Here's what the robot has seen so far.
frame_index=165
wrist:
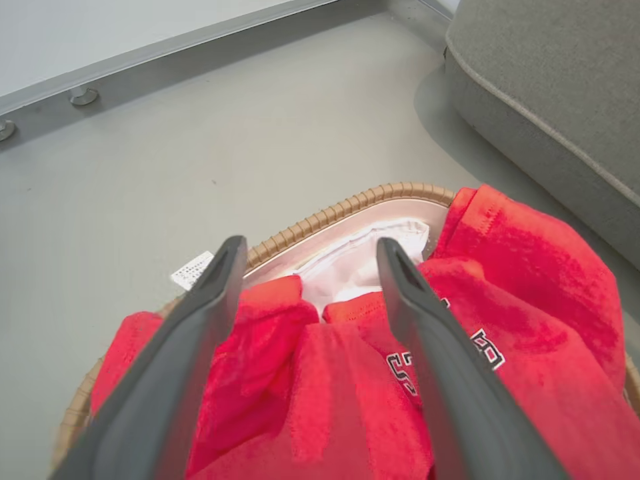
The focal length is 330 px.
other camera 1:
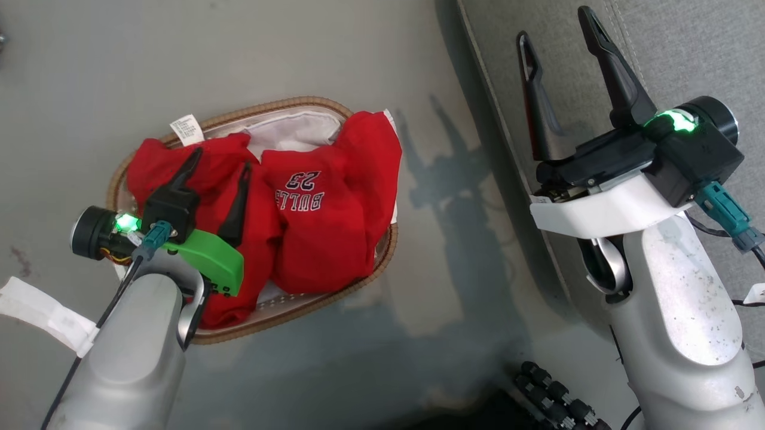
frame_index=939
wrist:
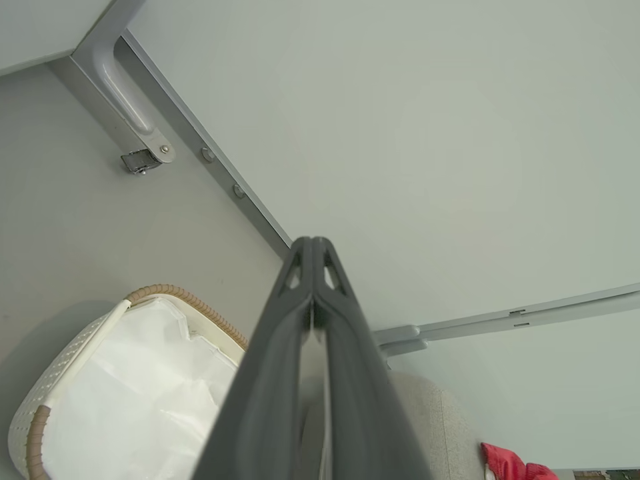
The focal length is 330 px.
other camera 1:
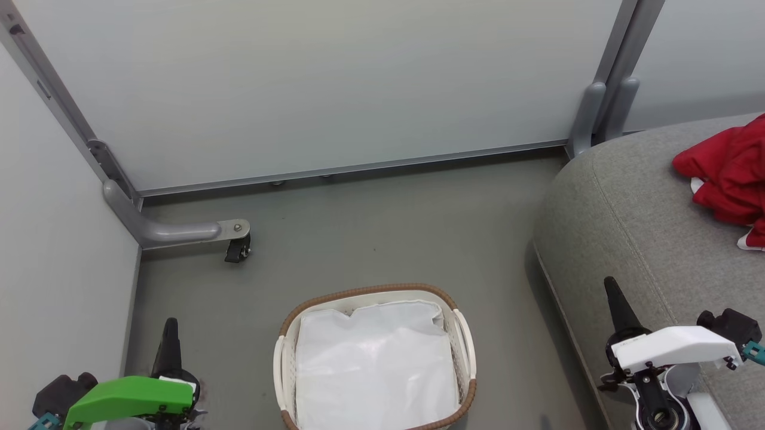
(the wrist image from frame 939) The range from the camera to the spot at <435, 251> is 72 cm.
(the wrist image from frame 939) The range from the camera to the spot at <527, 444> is 119 cm.
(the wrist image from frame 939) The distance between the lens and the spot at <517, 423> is 110 cm.
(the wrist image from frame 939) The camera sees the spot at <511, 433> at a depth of 116 cm.
